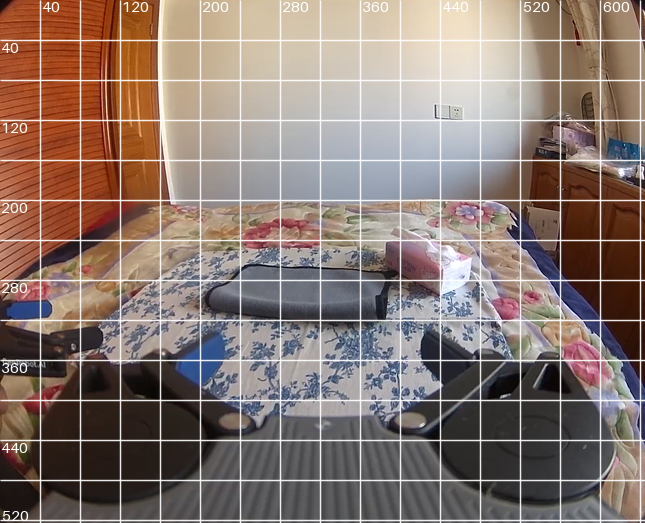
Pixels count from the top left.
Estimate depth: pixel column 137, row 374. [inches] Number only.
3
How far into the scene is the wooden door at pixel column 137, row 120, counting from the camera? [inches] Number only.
61
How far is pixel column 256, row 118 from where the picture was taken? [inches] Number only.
67
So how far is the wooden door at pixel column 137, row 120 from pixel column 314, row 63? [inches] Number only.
48
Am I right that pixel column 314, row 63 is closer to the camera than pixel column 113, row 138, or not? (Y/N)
N.
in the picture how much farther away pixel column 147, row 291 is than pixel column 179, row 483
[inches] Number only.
20
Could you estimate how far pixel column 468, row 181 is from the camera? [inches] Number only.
64
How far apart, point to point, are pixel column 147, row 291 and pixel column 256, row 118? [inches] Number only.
60
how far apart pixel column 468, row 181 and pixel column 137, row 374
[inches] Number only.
75
